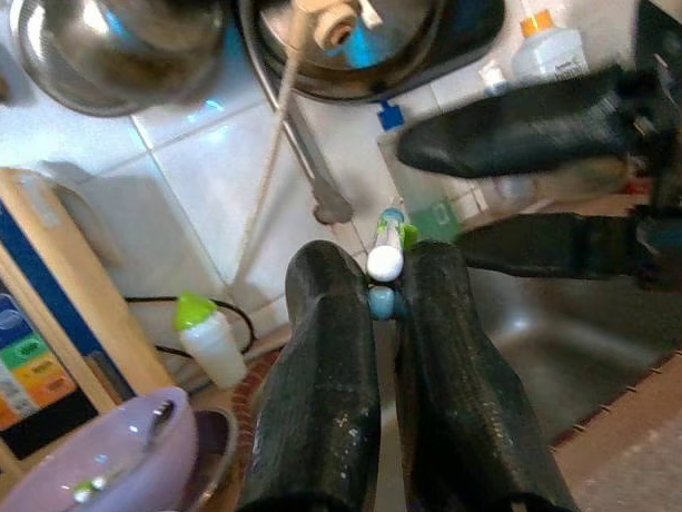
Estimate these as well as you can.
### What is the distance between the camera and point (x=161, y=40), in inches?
17.4 inches

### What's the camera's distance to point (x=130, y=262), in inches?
21.4 inches

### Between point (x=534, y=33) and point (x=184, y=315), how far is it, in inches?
23.3 inches

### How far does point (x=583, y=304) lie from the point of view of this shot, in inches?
20.4 inches

